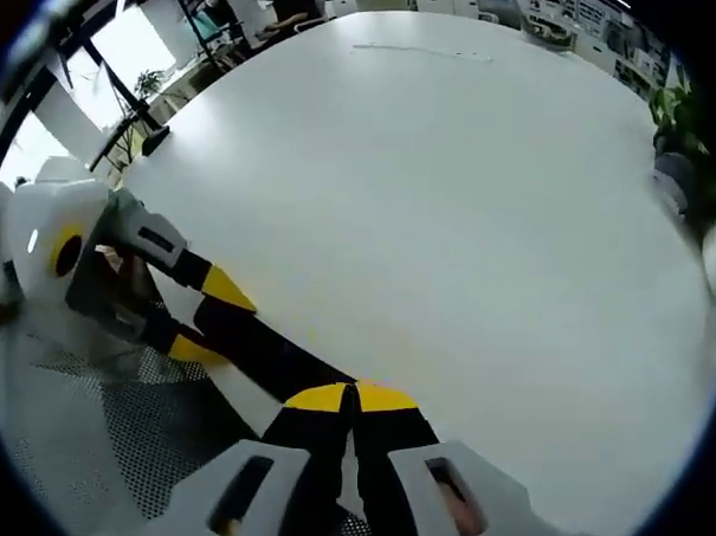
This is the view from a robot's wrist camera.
(1) Tell me the distance from the camera to the remote control near [271, 357]. Answer in a sentence.
Solution: The camera is separated from the remote control near [271, 357] by 15.0 cm.
(2) Pixel [335, 295] — depth? Answer in a sentence.
Solution: The camera depth at pixel [335, 295] is 17.4 cm.
(3) distance from camera to pixel [411, 124]? Answer in a sentence.
Solution: Pixel [411, 124] is at a depth of 23.2 cm.
(4) Looking at this photo, would you say pixel [155, 254] is nearer to the camera than pixel [455, 286]? Return a boolean.
Solution: True
(5) What depth would a depth sensor at the camera report for pixel [373, 71]? Answer in a sentence.
Solution: The estimated depth of pixel [373, 71] from the camera is 30.9 cm.
